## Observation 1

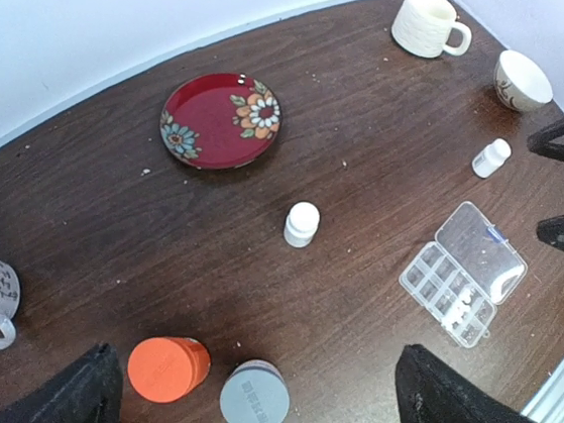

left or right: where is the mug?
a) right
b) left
a) right
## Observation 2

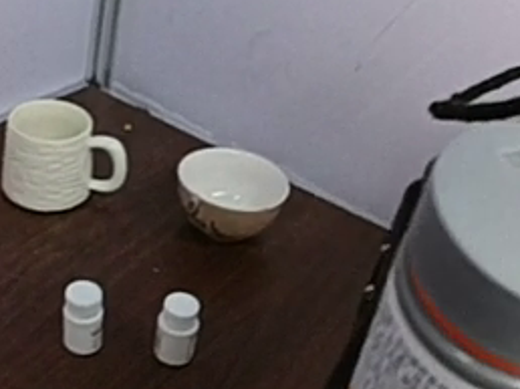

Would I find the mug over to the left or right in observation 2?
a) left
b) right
a) left
